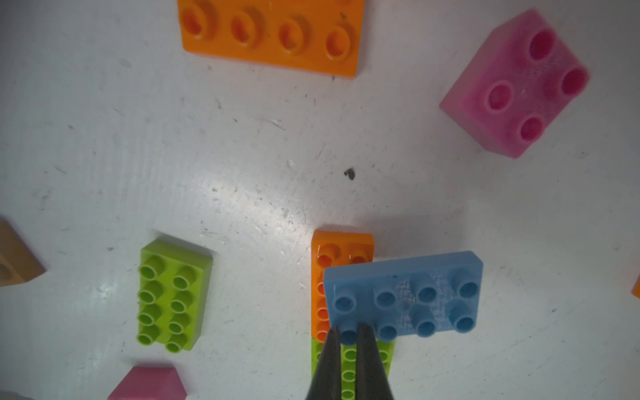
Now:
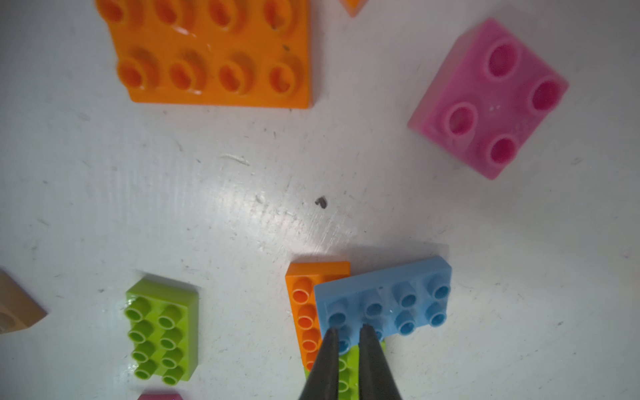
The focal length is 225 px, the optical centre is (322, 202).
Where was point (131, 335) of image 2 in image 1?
[140, 295]
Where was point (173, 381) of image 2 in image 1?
[176, 348]
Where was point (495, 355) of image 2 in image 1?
[491, 340]
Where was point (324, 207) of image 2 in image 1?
[352, 178]
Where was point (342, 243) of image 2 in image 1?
[363, 217]
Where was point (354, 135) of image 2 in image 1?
[390, 110]
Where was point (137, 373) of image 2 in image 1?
[139, 337]
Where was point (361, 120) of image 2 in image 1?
[398, 96]
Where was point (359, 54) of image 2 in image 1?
[404, 31]
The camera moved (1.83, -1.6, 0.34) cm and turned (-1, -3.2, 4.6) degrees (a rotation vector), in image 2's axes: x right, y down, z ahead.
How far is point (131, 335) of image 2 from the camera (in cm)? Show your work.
Same point in image 1: (140, 295)
Lens distortion: small, but non-square pixels can throw off triangulation
Depth ~ 12.2 cm
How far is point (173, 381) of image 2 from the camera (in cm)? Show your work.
Same point in image 1: (176, 348)
Lens distortion: small, but non-square pixels can throw off triangulation
Depth ~ 13.9 cm
